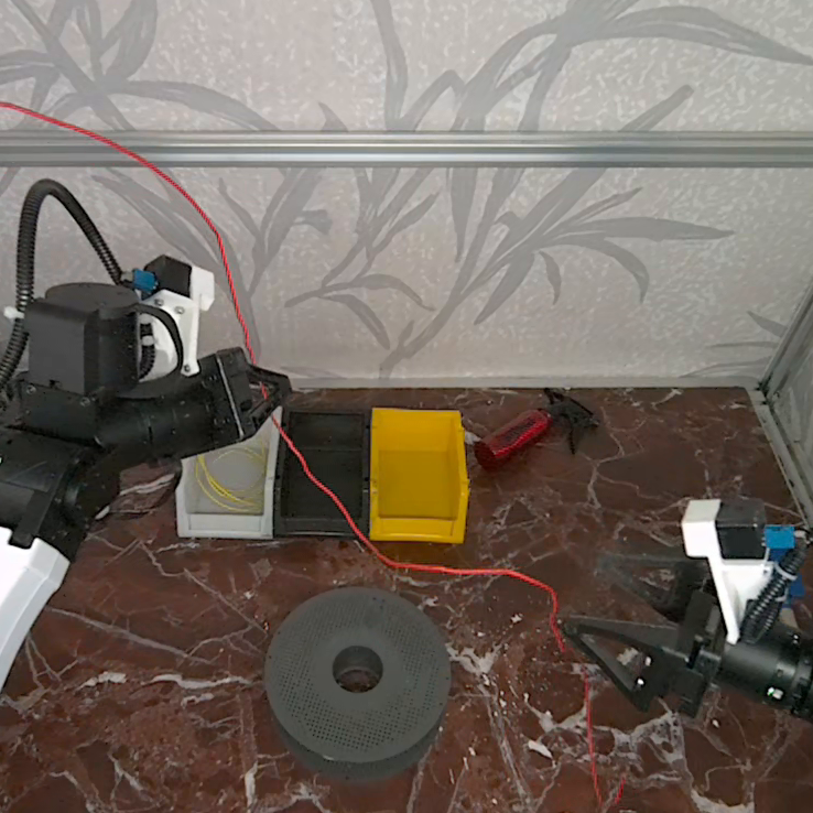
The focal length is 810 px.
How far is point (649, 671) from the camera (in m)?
0.553
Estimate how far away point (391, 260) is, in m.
1.116
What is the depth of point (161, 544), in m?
1.057
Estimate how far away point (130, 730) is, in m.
0.900
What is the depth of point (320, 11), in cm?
86.8
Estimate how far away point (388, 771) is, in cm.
86.3
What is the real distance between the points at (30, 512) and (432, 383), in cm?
87.1
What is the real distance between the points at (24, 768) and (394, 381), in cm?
73.4
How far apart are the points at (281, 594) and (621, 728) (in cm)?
42.2
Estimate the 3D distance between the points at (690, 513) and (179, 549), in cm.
69.3
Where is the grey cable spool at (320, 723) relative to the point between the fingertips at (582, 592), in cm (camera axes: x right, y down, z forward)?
-20.8, 17.3, 22.2
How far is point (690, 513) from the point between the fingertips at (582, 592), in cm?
11.4
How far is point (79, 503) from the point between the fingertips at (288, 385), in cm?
24.4
